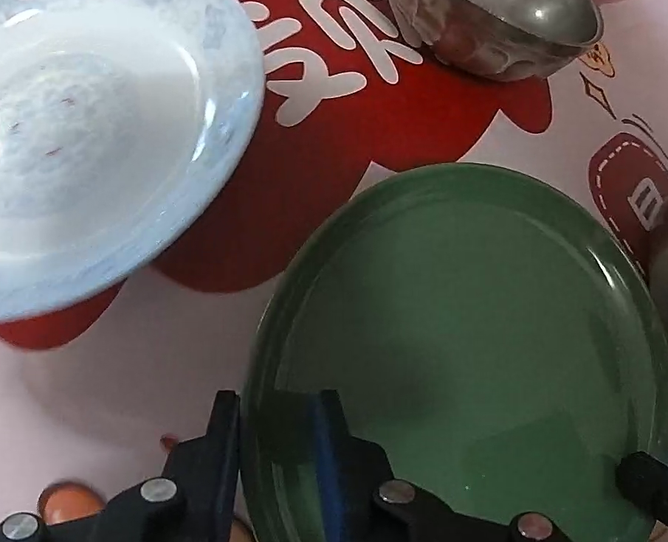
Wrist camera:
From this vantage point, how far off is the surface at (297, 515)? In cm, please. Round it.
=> 11 cm.
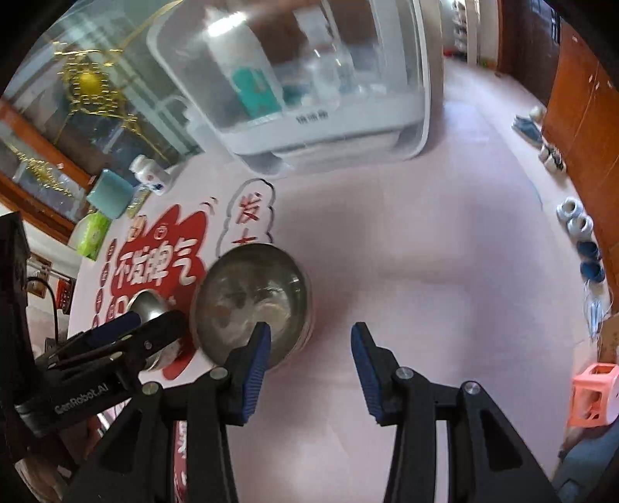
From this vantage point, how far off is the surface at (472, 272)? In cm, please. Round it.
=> 20 cm.
